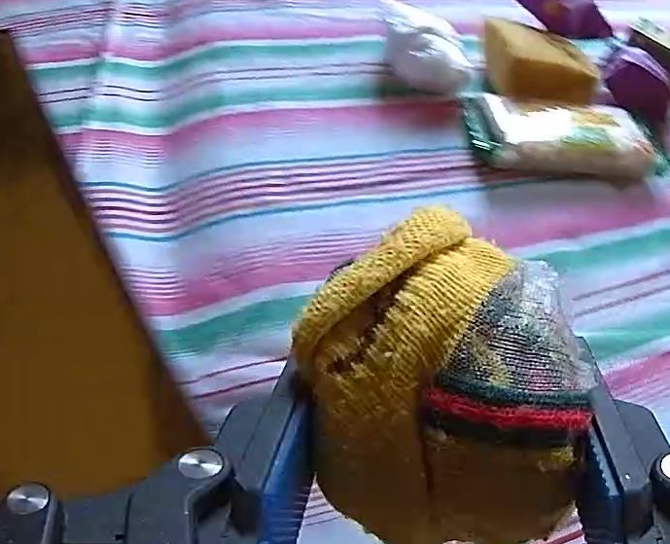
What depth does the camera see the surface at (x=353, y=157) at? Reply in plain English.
Maybe 28.7 cm.
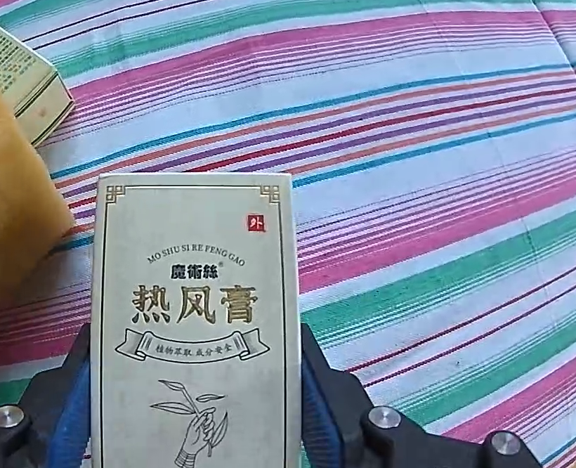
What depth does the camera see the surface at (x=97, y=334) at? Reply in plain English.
Maybe 9.4 cm.
